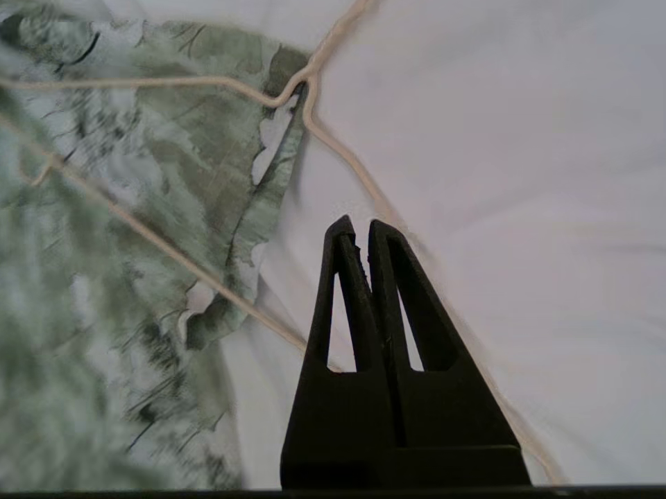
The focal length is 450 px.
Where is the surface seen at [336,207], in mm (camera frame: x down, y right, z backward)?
(-21, 1, -223)

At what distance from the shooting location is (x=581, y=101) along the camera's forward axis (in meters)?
0.174

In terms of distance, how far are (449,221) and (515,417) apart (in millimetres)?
107

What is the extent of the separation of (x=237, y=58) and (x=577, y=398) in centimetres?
22.7

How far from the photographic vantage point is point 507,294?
0.668 ft

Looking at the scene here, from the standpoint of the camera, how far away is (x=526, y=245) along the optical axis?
0.195m

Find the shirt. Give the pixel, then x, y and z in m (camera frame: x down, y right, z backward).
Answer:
(60, 292), at (0.032, -0.202, -0.329)

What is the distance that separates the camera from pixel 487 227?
19.8cm

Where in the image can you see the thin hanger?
(115,212)

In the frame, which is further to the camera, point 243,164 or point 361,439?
point 243,164

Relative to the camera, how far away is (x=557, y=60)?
17.3cm

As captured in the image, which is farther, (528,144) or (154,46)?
(154,46)

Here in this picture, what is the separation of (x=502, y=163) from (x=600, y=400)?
119 millimetres

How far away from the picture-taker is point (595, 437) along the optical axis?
0.210m

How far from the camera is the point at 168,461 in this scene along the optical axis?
335 millimetres

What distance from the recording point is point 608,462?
0.696 feet

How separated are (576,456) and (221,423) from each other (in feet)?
0.676

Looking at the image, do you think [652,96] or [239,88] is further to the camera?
[239,88]

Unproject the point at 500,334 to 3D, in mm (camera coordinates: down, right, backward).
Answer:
(40, 78, -209)
